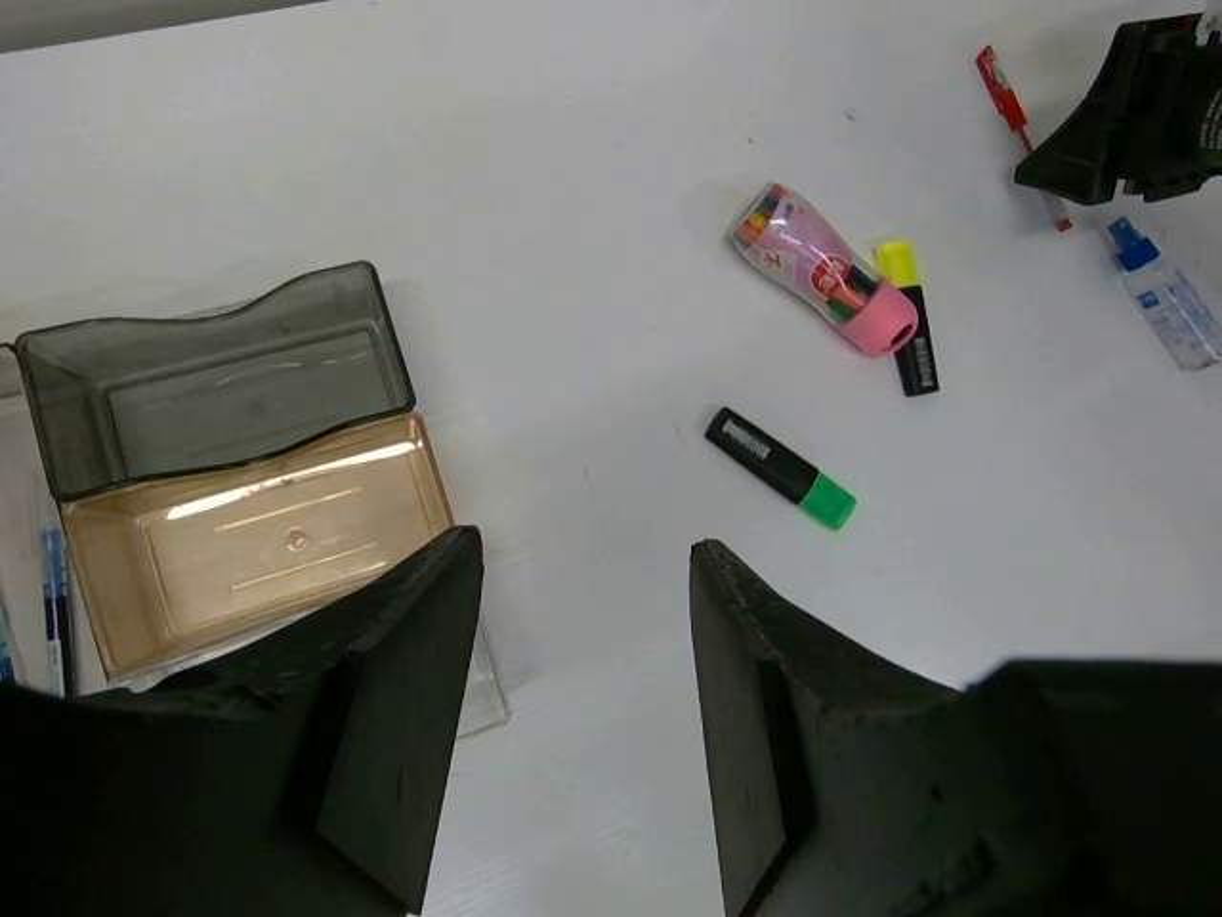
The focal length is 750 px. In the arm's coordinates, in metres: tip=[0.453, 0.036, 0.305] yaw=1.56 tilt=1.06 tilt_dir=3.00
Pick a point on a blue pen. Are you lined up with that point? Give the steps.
Blue pen: at (58, 606)
Where the gripper would land if lowered straight down: (485, 573)
Gap right in the picture ≈ -0.211 m
Gap up in the picture ≈ -0.020 m
Picture right, in the arm's axes = (cos(yaw), sin(yaw)) = (cos(1.56), sin(1.56)) = (0.011, 1.000)
Picture up, in the arm's axes = (-sin(yaw), cos(yaw)) = (-1.000, 0.011)
Move = gap right × picture right + gap up × picture up = -0.211 × (0.011, 1.000) + (-0.020) × (-1.000, 0.011) = (0.018, -0.211) m
New position = tip + move = (0.453, 0.036) + (0.018, -0.211) = (0.471, -0.175) m
Length of the move = √(0.018² + (-0.211)²) = 0.212 m
Lined up (within 0.02 m)? 0.212 ≥ 0.02, so no
